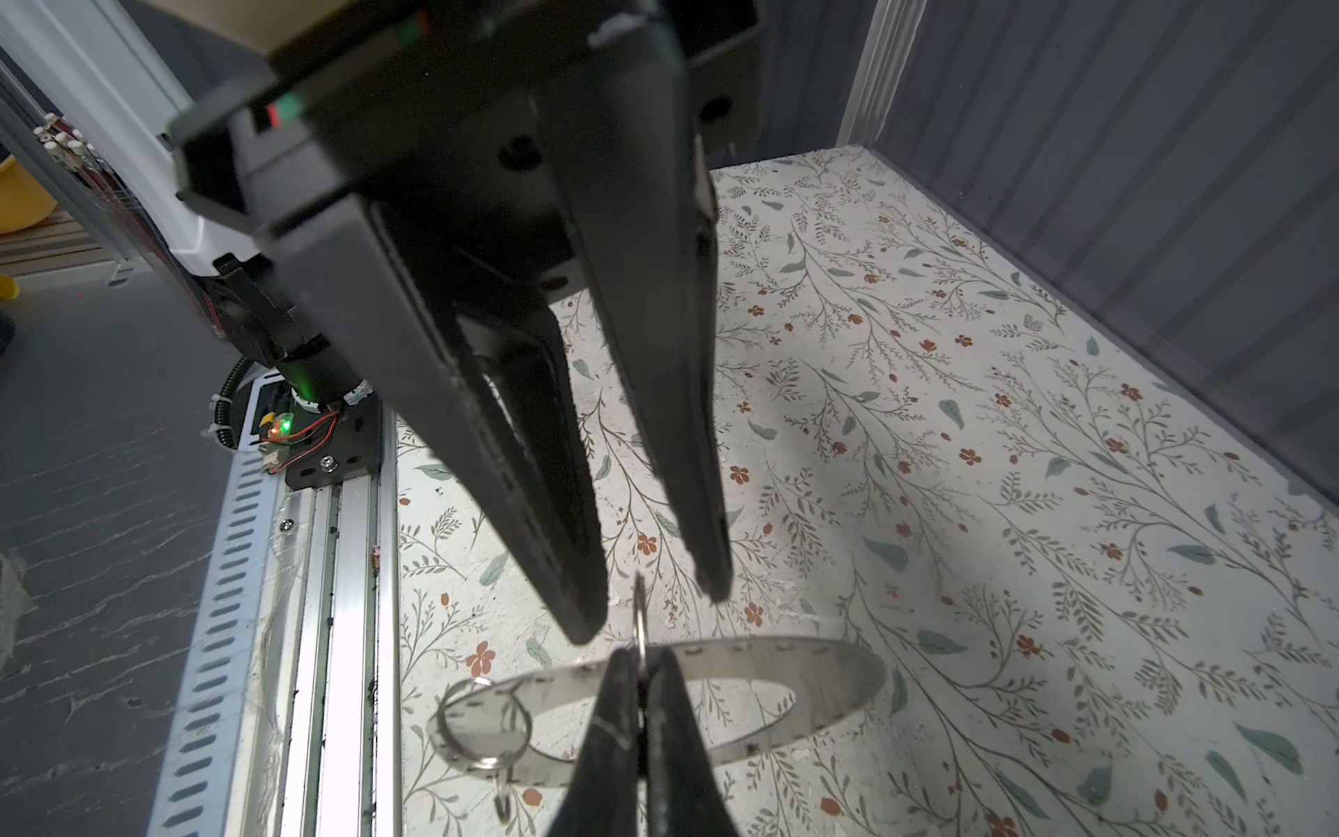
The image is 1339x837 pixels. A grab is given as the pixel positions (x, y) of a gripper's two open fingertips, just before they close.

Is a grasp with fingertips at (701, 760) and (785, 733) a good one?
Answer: Yes

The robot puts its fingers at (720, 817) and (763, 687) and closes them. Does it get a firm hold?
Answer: No

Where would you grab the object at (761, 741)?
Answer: [[686, 739], [801, 757]]

